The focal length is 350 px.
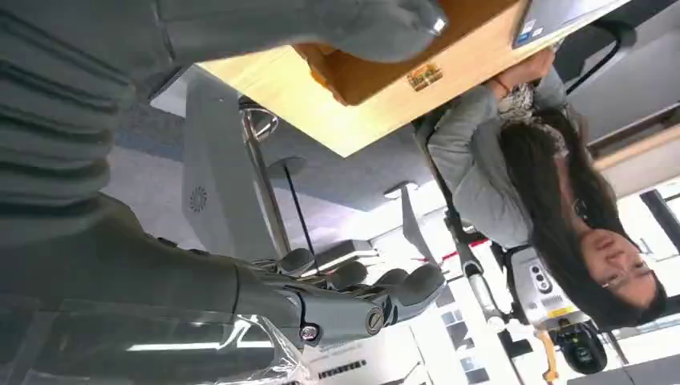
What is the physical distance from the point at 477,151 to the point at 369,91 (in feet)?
2.07

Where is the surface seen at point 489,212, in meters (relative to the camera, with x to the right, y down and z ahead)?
(0.358, 0.043, 0.833)

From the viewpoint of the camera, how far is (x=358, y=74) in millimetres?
309

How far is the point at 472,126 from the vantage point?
84.4 centimetres

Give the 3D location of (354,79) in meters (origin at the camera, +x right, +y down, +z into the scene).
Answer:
(0.012, -0.104, 0.311)

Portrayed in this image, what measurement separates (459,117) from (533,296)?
120.3cm

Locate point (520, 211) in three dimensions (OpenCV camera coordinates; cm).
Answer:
(42.1, 3.8, 81.2)

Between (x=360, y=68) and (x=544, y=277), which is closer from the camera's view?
(x=360, y=68)

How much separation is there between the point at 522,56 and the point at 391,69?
456 mm

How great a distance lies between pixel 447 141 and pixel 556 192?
27.3 cm

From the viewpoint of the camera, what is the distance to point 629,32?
87.4 centimetres

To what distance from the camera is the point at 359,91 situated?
308mm

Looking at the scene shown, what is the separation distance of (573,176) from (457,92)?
0.41m

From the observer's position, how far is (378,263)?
572.6cm

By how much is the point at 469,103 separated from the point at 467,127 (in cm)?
5.9

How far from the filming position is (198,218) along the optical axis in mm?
1224

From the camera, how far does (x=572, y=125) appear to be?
2.885 feet

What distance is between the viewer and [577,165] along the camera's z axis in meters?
0.84

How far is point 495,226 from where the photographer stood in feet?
2.75
